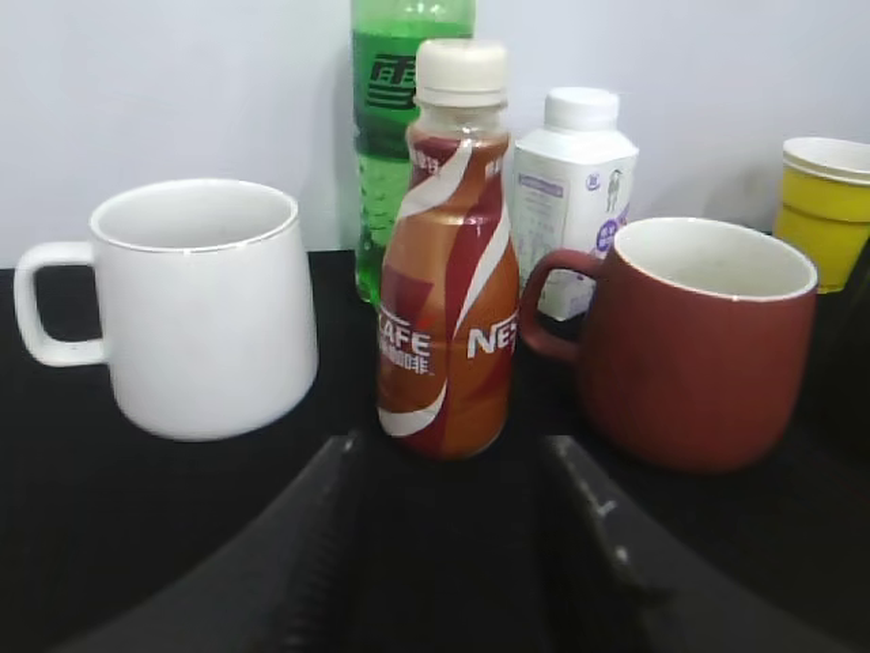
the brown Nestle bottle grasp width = 4.7 centimetres
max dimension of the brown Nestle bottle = 15.6 centimetres
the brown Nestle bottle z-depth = 23.7 centimetres
